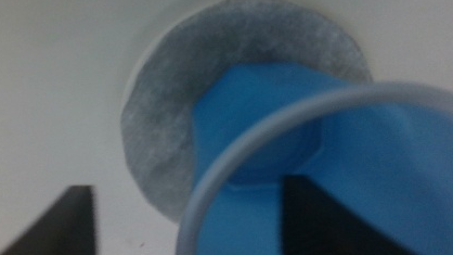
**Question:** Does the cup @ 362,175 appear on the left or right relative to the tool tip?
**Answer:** Right!

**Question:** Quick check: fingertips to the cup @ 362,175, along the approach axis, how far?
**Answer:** About 5.4 centimeters along the axis.

